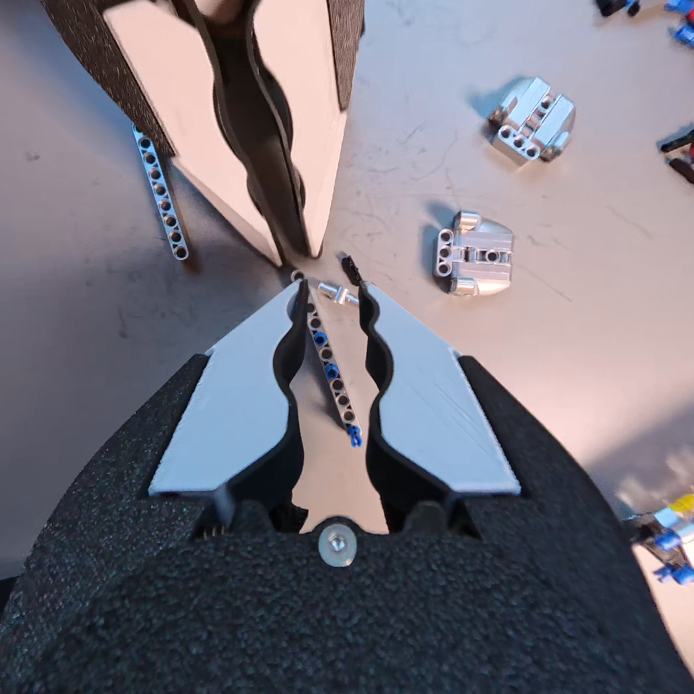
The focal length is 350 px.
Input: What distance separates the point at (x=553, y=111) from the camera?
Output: Estimated at 6.7 inches.
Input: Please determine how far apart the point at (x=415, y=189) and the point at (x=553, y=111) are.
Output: The distance is about 3.1 inches.
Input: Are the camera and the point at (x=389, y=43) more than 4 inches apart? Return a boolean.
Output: True
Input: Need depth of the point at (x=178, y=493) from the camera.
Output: 2.5 inches.
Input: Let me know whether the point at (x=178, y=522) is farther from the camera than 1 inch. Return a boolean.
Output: True
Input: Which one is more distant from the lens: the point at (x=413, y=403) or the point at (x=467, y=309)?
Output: The point at (x=467, y=309) is the farther one.
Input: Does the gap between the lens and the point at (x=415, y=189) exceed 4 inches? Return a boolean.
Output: True
